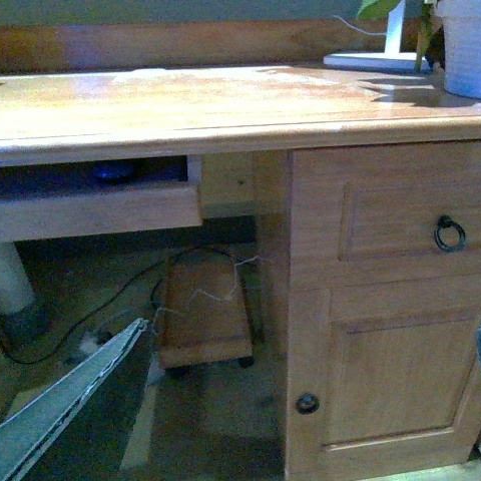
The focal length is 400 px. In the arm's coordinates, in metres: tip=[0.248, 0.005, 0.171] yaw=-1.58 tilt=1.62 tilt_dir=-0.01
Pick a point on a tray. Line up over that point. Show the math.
Tray: at (77, 211)
Going straight down, the gripper lands at: (308, 440)
Error right in the picture ≈ -0.223 m
Error up in the picture ≈ 0.306 m
Picture right, in the arm's axes = (cos(yaw), sin(yaw)) = (cos(-1.58), sin(-1.58)) = (-0.009, -1.000)
Picture up, in the arm's axes = (-sin(yaw), cos(yaw)) = (1.000, -0.009)
Move = error right × picture right + error up × picture up = -0.223 × (-0.009, -1.000) + 0.306 × (1.000, -0.009) = (0.308, 0.220) m
Target = tip + move = (0.248, 0.005) + (0.308, 0.220) = (0.556, 0.225) m
Distance to move = √(0.308² + 0.220²) = 0.379 m
Lined up to begin with (within 0.02 m)? 0.379 ≥ 0.02, so no
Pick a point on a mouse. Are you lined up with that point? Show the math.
Mouse: at (111, 171)
Going straight down, the gripper lands at: (308, 440)
Error right in the picture ≈ -0.189 m
Error up in the picture ≈ 0.331 m
Picture right, in the arm's axes = (cos(yaw), sin(yaw)) = (cos(-1.58), sin(-1.58)) = (-0.009, -1.000)
Picture up, in the arm's axes = (-sin(yaw), cos(yaw)) = (1.000, -0.009)
Move = error right × picture right + error up × picture up = -0.189 × (-0.009, -1.000) + 0.331 × (1.000, -0.009) = (0.333, 0.186) m
Target = tip + move = (0.248, 0.005) + (0.333, 0.186) = (0.581, 0.191) m
Distance to move = √(0.333² + 0.186²) = 0.381 m
Lined up (within 0.02 m)? 0.381 ≥ 0.02, so no
